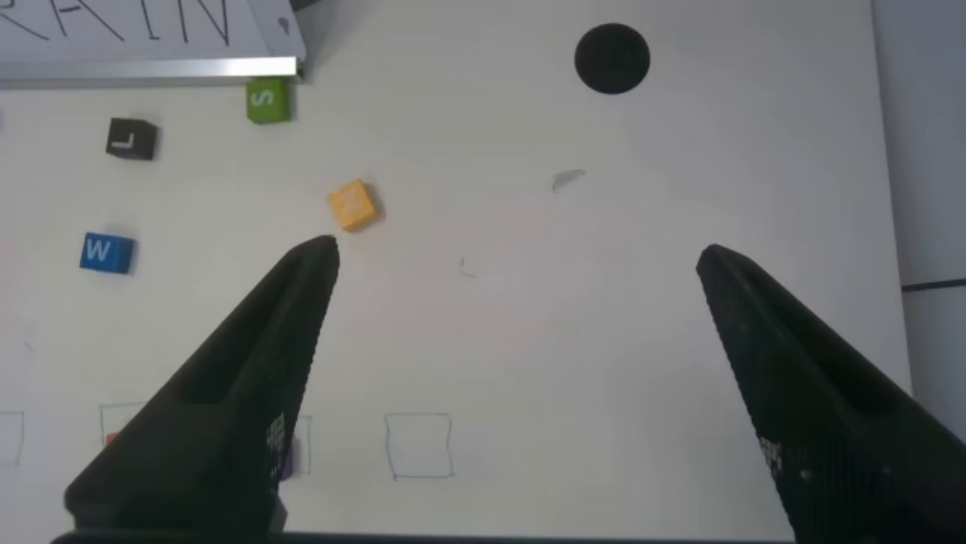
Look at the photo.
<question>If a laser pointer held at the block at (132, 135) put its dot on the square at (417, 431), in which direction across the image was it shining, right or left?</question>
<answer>Right.</answer>
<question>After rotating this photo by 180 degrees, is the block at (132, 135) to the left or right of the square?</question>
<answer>Right.</answer>
